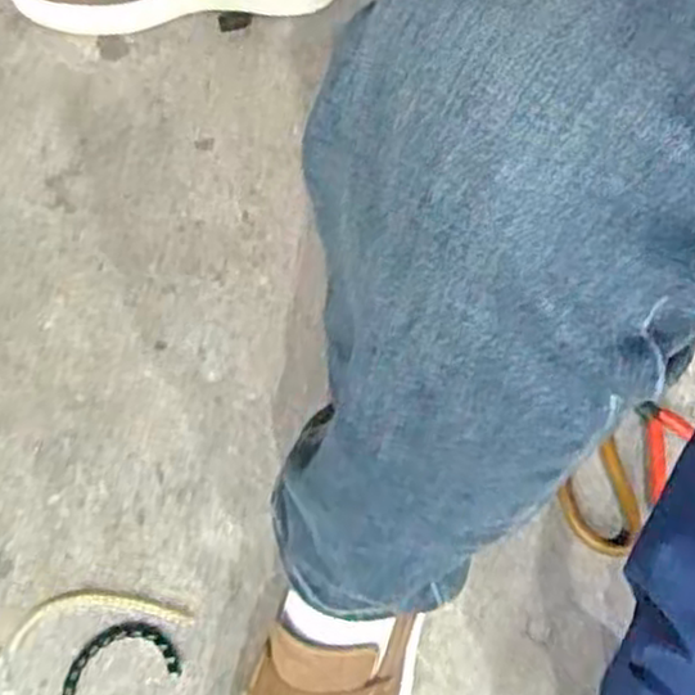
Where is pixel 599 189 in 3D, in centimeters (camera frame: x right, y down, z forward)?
(5.7, -3.6, 20.7)

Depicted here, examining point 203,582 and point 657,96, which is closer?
point 657,96

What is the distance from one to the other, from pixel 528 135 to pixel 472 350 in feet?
0.212

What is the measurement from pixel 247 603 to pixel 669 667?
32.8 cm

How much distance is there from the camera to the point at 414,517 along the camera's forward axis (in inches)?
14.60

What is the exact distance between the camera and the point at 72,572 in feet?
2.252

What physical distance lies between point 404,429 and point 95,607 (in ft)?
1.475

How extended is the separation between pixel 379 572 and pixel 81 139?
497mm

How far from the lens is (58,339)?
0.736m

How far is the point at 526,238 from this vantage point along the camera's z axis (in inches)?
8.35

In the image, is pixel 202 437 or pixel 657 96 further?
pixel 202 437

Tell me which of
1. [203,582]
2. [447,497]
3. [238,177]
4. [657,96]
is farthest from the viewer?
[238,177]

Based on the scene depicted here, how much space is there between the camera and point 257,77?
78.7cm

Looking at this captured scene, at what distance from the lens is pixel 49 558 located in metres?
0.691

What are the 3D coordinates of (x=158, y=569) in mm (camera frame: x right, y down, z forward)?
(-134, 159, 685)

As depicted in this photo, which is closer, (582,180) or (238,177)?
(582,180)

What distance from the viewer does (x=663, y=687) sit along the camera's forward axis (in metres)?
0.464

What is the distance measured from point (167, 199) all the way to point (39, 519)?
264 mm

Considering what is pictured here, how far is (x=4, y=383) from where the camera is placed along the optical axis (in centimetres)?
72.7

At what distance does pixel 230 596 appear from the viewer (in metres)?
0.680

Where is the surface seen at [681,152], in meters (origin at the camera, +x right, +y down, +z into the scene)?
(0.077, -0.045, 0.208)

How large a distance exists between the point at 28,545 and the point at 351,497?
0.403m

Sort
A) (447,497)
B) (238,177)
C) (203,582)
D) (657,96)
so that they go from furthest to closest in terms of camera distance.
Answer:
1. (238,177)
2. (203,582)
3. (447,497)
4. (657,96)
